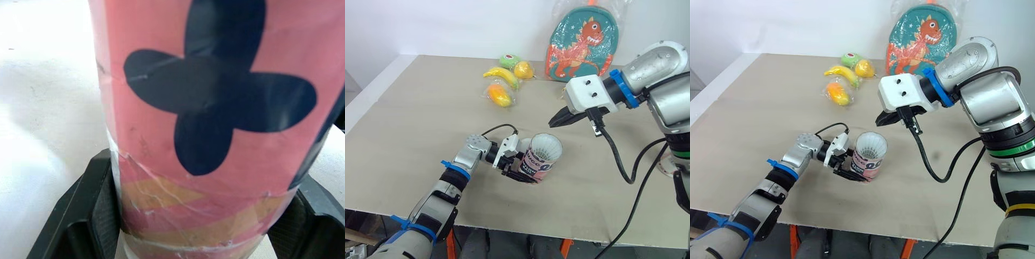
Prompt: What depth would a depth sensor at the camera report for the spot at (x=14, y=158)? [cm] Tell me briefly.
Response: 11.6 cm or so.

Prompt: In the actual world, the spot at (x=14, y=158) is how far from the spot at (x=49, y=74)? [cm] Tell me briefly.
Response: About 8.7 cm apart.

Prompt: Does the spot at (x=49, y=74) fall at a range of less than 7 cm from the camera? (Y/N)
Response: N

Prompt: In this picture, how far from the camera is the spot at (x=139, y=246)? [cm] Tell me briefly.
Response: About 6.8 cm.

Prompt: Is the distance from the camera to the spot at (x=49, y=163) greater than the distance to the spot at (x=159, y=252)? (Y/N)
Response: Y

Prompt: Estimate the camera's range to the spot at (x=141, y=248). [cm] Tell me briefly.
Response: Estimated at 6.9 cm.

